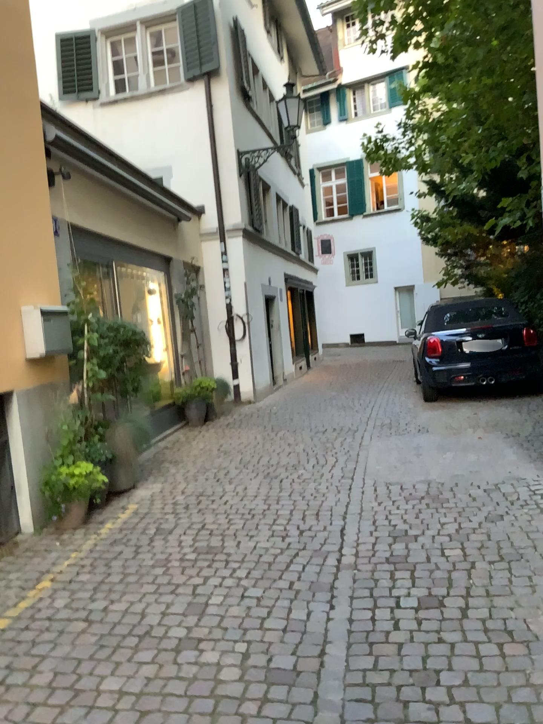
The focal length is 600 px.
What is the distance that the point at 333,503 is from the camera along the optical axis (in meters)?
4.40

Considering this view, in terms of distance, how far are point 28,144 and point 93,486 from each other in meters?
2.51

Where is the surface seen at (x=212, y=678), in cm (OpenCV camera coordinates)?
(-22, 124, 231)

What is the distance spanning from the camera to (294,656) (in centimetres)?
243

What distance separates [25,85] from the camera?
4.39m

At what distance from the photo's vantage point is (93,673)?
2.42 metres

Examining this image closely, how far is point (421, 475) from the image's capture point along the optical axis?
4871 mm

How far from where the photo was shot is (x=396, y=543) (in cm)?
352

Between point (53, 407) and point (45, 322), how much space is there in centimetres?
62

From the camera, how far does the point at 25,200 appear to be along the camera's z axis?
14.2 feet

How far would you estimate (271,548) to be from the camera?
3.60 m

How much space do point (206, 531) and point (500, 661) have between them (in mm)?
2137

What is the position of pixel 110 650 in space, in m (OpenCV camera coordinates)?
(-0.68, 1.26, 2.58)

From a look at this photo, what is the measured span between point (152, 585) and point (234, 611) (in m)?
0.58

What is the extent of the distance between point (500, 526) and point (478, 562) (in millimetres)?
547

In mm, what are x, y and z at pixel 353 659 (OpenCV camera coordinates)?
(327, 1198, 2377)

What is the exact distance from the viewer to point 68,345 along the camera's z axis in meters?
4.58
